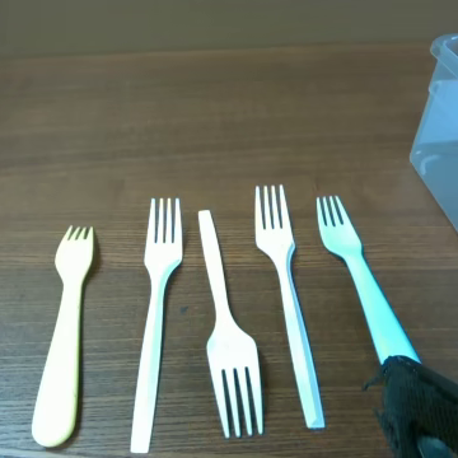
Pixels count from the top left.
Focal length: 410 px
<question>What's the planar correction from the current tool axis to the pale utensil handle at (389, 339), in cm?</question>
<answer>right: 11.6 centimeters; down: 8.7 centimeters</answer>
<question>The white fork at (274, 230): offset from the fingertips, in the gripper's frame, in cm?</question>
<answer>right: 6.3 centimeters; down: 6.2 centimeters; forward: 20.3 centimeters</answer>
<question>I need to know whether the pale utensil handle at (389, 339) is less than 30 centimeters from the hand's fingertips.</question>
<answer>yes</answer>
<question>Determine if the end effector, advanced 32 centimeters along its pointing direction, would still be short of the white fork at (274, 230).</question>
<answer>no</answer>
